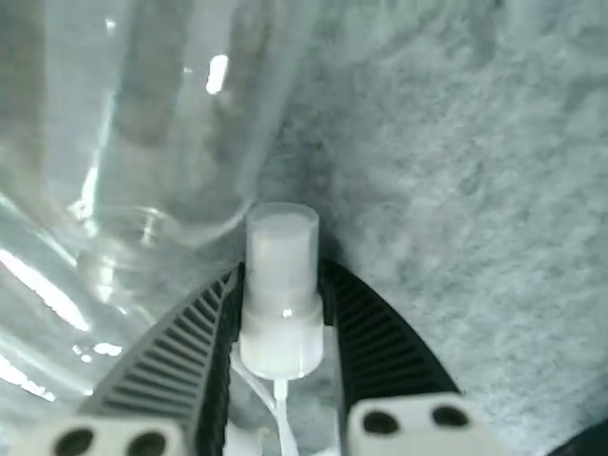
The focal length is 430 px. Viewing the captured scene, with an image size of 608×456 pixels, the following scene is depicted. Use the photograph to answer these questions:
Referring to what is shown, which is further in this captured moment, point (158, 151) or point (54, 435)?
point (158, 151)

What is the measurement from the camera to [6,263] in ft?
0.435

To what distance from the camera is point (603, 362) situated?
0.521 ft

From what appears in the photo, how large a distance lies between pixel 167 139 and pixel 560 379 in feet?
0.540

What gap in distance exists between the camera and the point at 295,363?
12.4cm

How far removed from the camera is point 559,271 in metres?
0.134

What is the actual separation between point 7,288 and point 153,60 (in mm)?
91

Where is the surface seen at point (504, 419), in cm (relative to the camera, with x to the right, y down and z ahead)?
(8.4, 7.9, 18.0)

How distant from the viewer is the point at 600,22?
98mm

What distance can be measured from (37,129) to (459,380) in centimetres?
16.2

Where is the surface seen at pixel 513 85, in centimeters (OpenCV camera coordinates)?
(5.1, -3.5, 10.5)

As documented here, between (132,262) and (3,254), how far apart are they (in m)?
0.039

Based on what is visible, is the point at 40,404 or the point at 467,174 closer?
the point at 467,174

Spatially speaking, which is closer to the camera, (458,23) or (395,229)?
(458,23)

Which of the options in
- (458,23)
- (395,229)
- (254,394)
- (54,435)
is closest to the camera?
(54,435)

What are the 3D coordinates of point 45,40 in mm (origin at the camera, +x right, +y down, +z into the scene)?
(-61, -44, 100)

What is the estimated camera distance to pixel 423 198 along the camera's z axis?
4.77 inches

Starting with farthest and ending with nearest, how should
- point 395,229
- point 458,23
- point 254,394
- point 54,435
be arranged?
1. point 254,394
2. point 395,229
3. point 458,23
4. point 54,435

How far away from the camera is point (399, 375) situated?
8.7 cm

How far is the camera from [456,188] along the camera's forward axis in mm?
119

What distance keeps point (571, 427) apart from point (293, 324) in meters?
0.150

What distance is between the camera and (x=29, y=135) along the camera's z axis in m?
0.112

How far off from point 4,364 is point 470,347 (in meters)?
0.169
